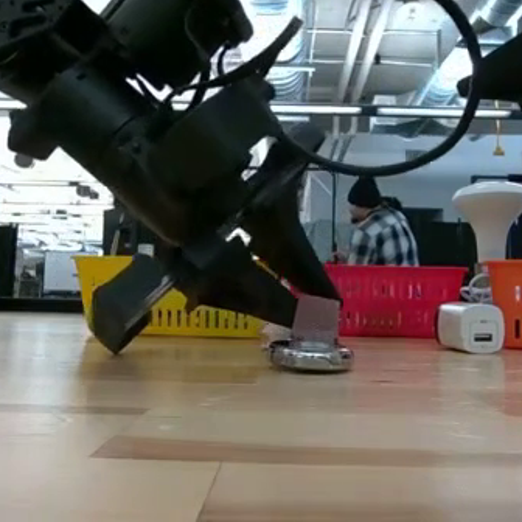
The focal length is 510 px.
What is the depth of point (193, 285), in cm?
26.2
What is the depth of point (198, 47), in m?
0.288
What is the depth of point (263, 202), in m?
0.296
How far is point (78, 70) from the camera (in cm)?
28.3
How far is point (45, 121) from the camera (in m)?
0.288
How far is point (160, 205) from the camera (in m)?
0.265
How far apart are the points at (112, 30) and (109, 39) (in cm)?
1.3
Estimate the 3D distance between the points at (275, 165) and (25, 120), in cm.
15.0
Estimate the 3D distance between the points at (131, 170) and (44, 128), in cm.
6.6
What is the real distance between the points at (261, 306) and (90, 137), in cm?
13.2
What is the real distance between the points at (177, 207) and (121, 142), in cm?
5.3
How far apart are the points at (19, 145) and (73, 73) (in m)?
0.054
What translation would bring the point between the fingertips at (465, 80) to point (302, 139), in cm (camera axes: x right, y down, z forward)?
-11.4, 4.9, -3.9
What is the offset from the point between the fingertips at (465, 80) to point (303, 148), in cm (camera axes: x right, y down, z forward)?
-11.3, 5.5, -4.3
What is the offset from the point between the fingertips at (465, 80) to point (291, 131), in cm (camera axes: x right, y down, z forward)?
-12.0, 4.3, -3.6
